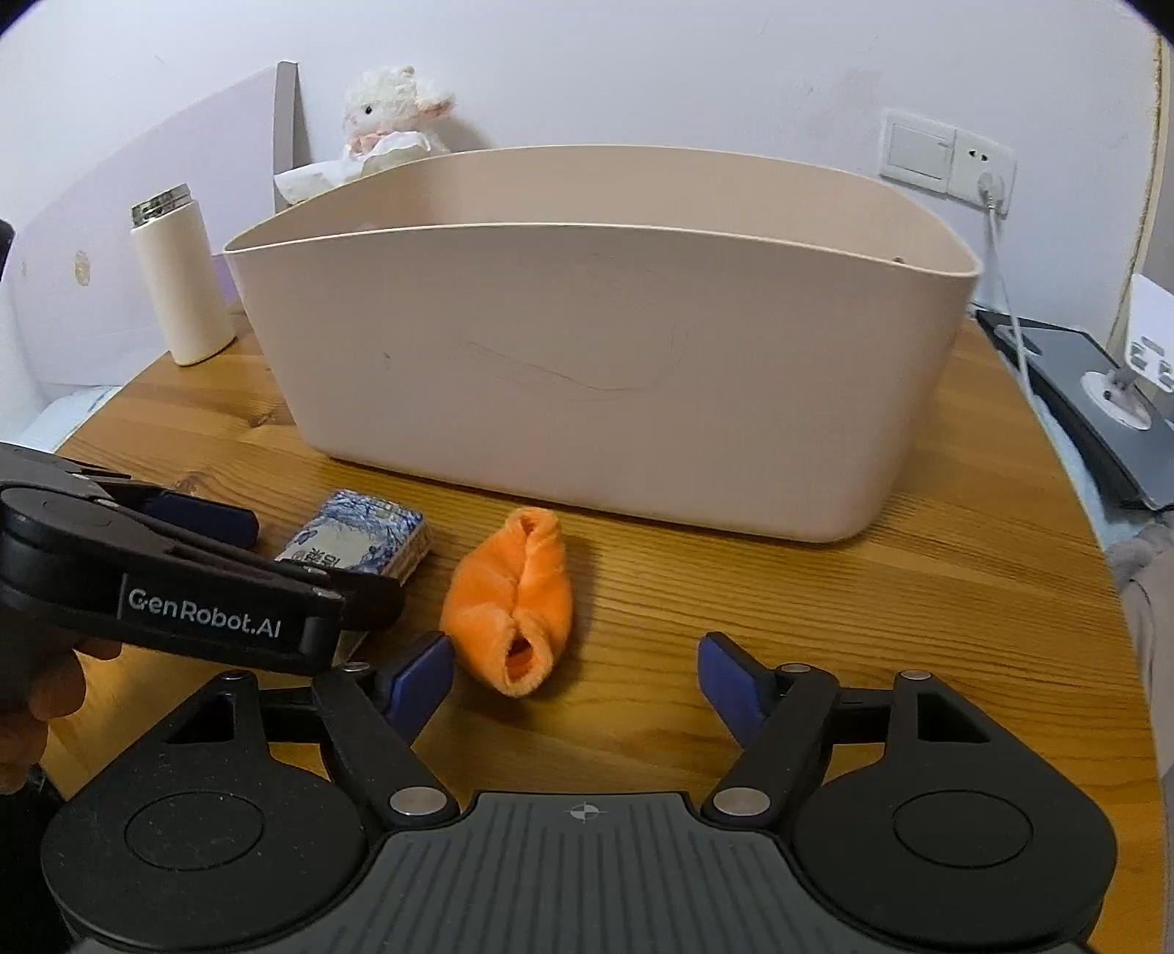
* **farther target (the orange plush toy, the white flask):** The white flask.
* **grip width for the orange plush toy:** 3.9 cm.
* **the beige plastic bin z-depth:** 14.1 cm.
